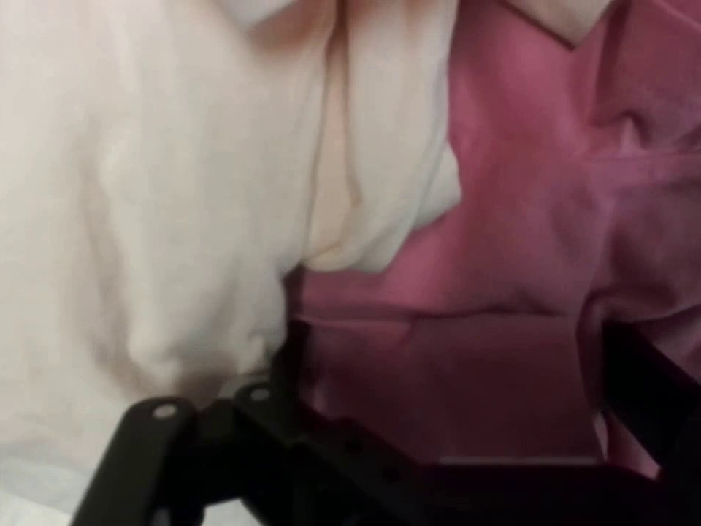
d(point column 293, row 126, the peach shirt at column 68, row 183) - 4.9 centimetres.
d(point column 538, row 176, point column 609, row 88) - 2.4 centimetres.
d(point column 263, row 269, point column 255, row 180) - 1.9 centimetres.
